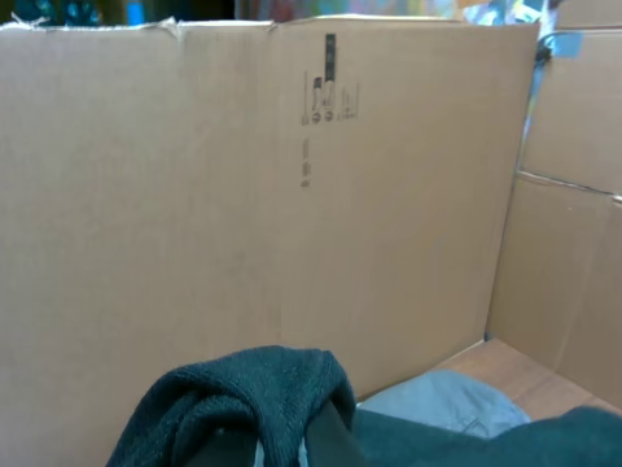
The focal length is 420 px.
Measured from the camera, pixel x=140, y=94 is 48.4 cm away.
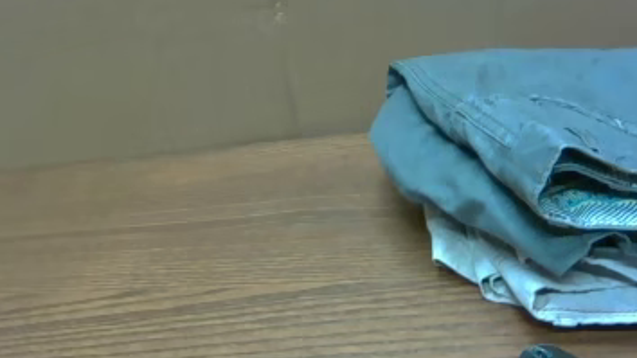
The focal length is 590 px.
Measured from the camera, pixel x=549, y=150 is 30.2 cm away.
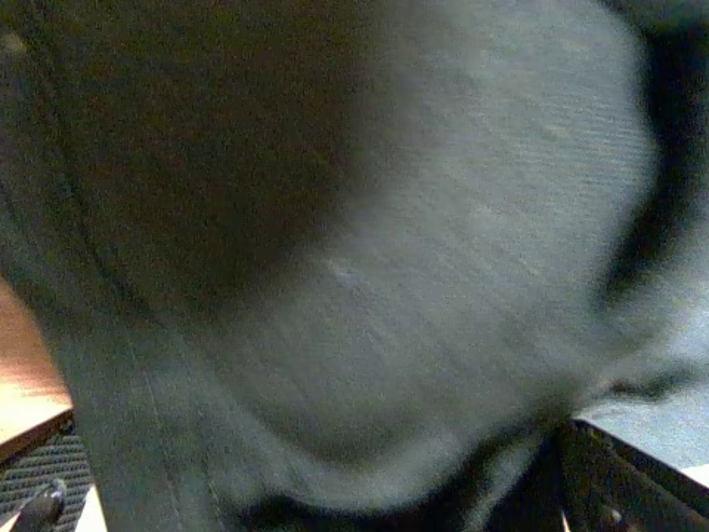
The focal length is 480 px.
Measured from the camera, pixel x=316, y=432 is 10.3 cm away.
